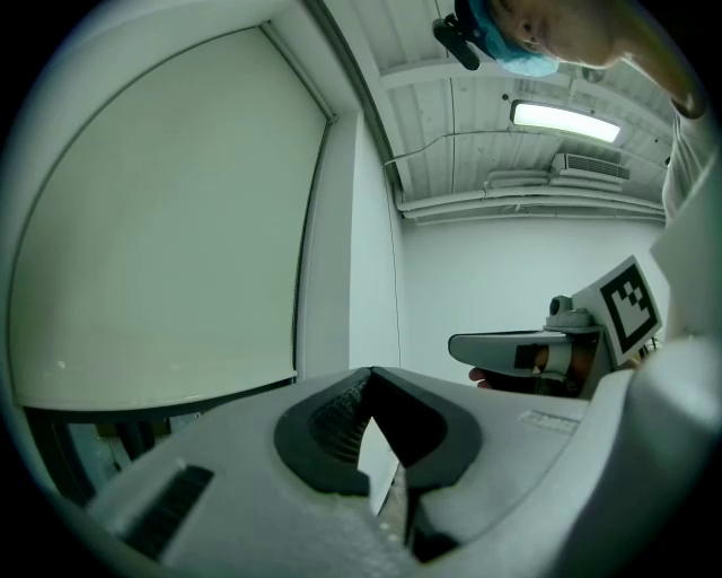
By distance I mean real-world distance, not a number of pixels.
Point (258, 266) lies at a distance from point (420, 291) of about 1.658 metres.
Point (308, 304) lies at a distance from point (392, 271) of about 0.719 metres.
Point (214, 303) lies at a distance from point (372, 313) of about 0.574 metres.
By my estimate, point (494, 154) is 1.149 metres from the camera.
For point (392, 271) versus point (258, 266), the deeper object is point (392, 271).
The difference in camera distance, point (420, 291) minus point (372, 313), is 1.084 metres.
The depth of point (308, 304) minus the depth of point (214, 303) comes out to 0.289 metres.
